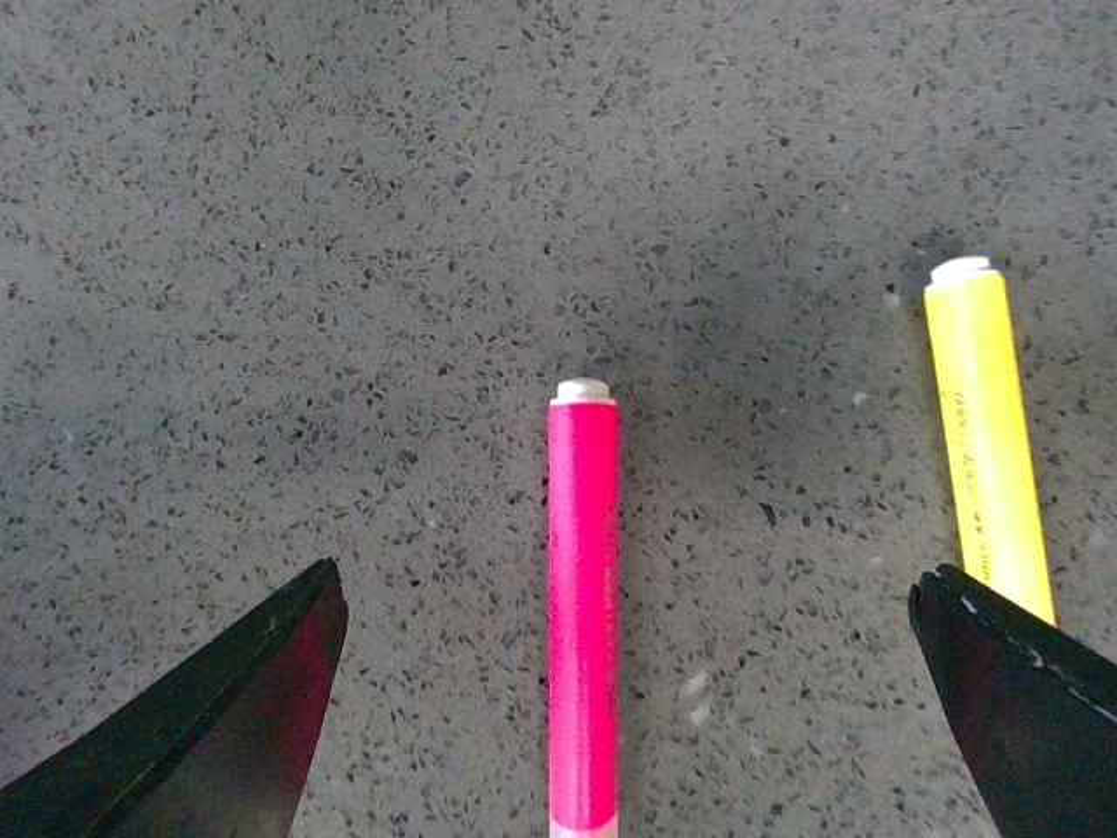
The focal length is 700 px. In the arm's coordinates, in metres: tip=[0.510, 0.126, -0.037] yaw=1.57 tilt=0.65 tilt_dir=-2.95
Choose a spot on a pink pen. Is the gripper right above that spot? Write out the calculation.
Pink pen: at (583, 418)
Where the gripper would land: (627, 558)
Error right in the picture ≈ -0.010 m
Error up in the picture ≈ 0.030 m
Picture right, in the arm's axes = (cos(yaw), sin(yaw)) = (cos(1.57), sin(1.57)) = (0.001, 1.000)
Picture up, in the arm's axes = (-sin(yaw), cos(yaw)) = (-1.000, 0.001)
Move = error right × picture right + error up × picture up = -0.010 × (0.001, 1.000) + 0.030 × (-1.000, 0.001) = (-0.030, -0.010) m
New position = tip + move = (0.510, 0.126) + (-0.030, -0.010) = (0.480, 0.116) m
Length of the move = √((-0.030)² + (-0.010)²) = 0.032 m
Lined up (within 0.02 m)? 0.032 ≥ 0.02, so no
